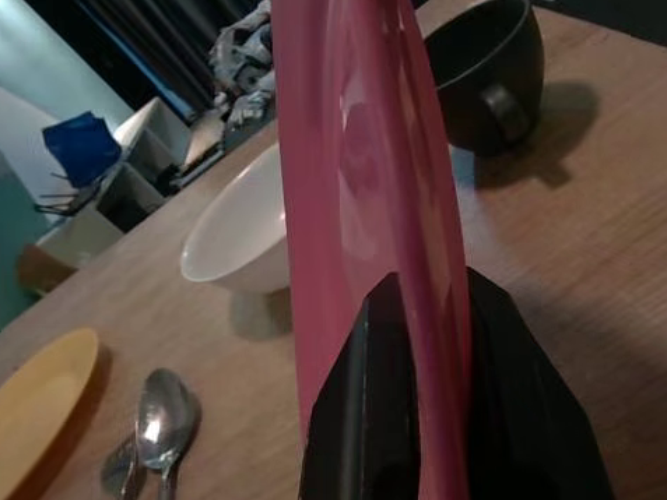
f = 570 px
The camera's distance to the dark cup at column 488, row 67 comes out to 10.7 inches.
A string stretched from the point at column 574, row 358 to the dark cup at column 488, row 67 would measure 5.8 inches.
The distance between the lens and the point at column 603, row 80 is 11.8 inches.
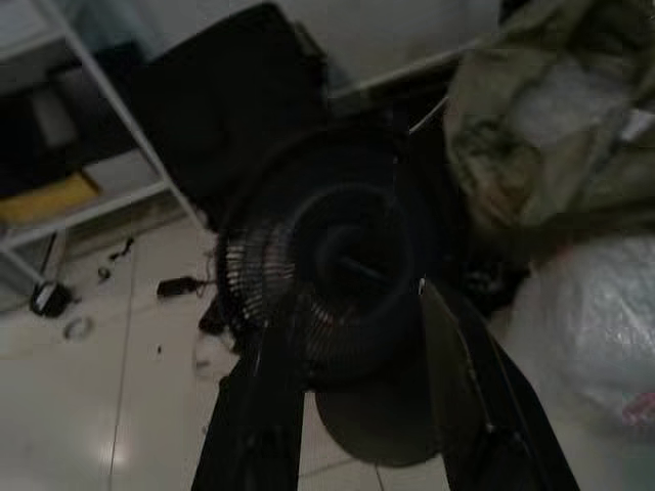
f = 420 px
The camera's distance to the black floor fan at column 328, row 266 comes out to 21.3 inches.
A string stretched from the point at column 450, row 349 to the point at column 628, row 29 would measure 35.3 inches.
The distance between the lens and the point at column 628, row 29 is 28.7 inches.
